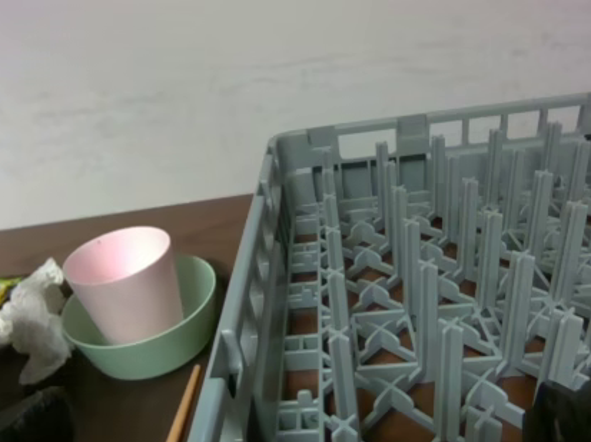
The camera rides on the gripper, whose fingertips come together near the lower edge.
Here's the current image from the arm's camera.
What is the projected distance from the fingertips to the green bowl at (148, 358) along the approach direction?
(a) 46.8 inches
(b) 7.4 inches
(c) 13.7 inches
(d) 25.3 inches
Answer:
(b)
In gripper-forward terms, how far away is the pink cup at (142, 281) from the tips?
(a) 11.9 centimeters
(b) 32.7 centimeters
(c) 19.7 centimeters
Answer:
(c)
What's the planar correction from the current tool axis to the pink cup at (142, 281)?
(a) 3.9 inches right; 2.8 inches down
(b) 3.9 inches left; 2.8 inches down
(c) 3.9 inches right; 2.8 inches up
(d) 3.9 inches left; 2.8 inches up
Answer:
(b)
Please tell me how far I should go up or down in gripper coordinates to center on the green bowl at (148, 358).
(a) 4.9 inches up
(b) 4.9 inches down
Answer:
(b)
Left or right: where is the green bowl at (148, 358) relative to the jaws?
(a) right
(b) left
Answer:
(b)
